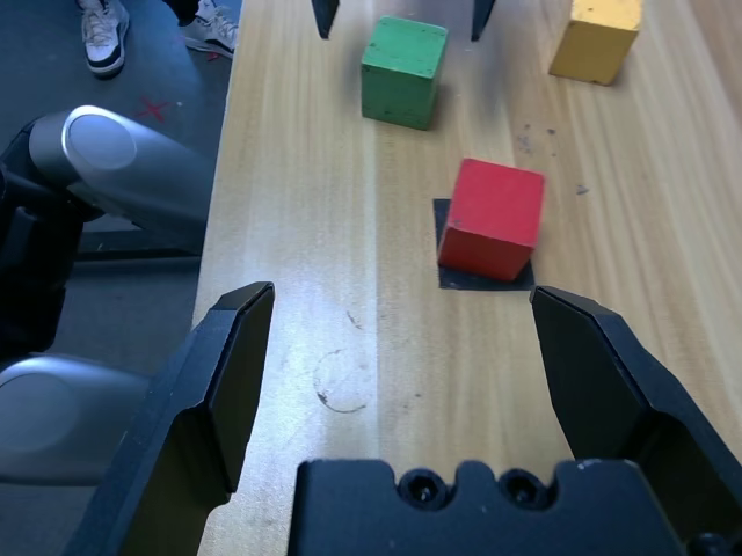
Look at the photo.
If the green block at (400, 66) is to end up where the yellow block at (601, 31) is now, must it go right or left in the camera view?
right

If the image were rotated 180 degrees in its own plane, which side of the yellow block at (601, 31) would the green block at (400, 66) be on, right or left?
right

